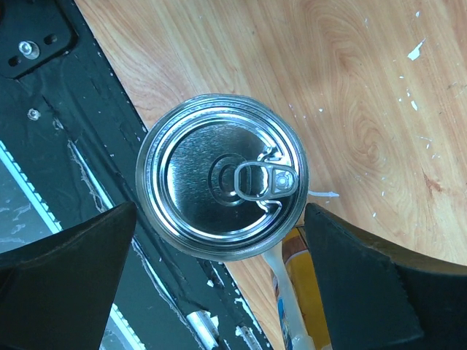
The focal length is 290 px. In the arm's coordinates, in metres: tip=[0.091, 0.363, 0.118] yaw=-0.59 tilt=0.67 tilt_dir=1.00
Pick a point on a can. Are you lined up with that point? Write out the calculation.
Can: pixel (222, 168)
Going straight down, the gripper lands at: (219, 210)
Offset right in the picture: about 0.002 m
Offset up in the picture: about 0.023 m
Picture right, in the arm's axes = (cos(yaw), sin(yaw)) = (cos(-0.59), sin(-0.59)) = (0.831, -0.556)
Picture up, in the arm's axes = (-sin(yaw), cos(yaw)) = (0.556, 0.831)
Move = offset right * picture right + offset up * picture up = 0.002 * (0.831, -0.556) + 0.023 * (0.556, 0.831) = (0.014, 0.018) m
Target = tip + move = (0.091, 0.363) + (0.014, 0.018) = (0.105, 0.381) m
Distance to move = sqrt(0.014^2 + 0.018^2) = 0.023 m
Lined up (within 0.02 m)? 0.023 >= 0.02, so no
